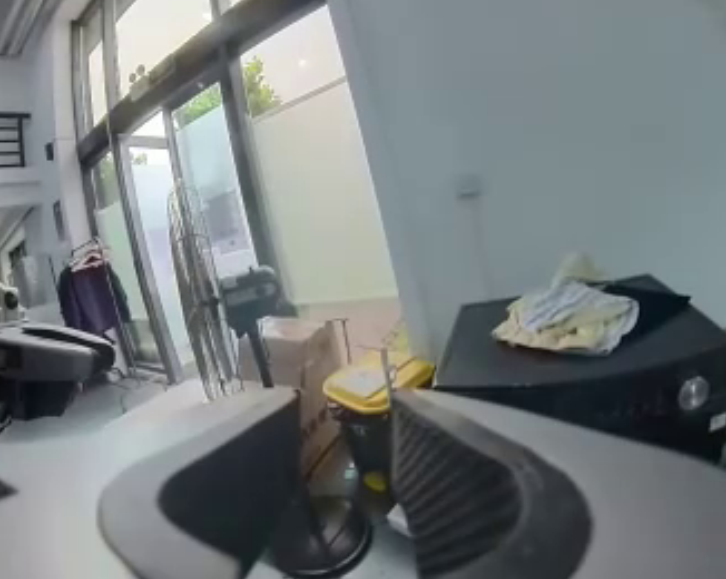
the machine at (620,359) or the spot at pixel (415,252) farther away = The spot at pixel (415,252)
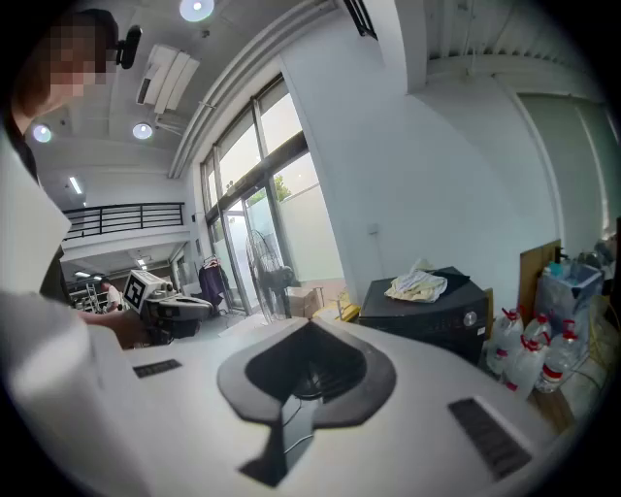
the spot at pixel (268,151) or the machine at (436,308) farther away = The spot at pixel (268,151)
